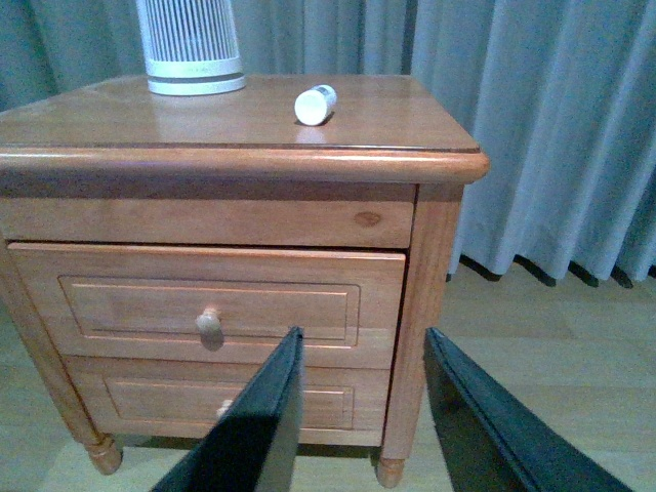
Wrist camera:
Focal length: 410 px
- the nightstand seen at (441, 267) camera range: 37.1 centimetres.
- farther item, the drawer seen at (123, 308) vs the medicine bottle seen at (317, 103): The drawer.
- closer to camera (the surface at (338, 271) vs the surface at (447, 73)): The surface at (338, 271).
- the surface at (261, 405) vs the surface at (540, 49) closest: The surface at (261, 405).
- 3D distance between the nightstand seen at (441, 267) and the drawer seen at (123, 308): 31.7 centimetres.
- the surface at (616, 137) distance from viewpoint: 81.8 centimetres.
